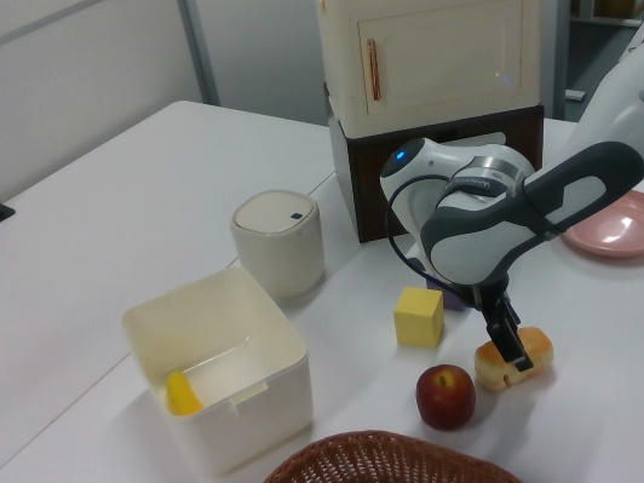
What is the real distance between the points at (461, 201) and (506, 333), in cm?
23.4
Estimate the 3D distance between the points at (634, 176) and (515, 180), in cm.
17.0
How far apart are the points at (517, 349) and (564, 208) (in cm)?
30.0
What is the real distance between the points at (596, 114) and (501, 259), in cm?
17.7
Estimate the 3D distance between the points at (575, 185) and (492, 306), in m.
0.308
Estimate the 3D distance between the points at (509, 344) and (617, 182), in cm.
33.7
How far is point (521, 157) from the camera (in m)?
0.840
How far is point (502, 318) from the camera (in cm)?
95.3
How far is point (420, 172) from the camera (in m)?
0.848
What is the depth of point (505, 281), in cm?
95.2
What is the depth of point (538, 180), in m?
0.704
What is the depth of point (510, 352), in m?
0.953
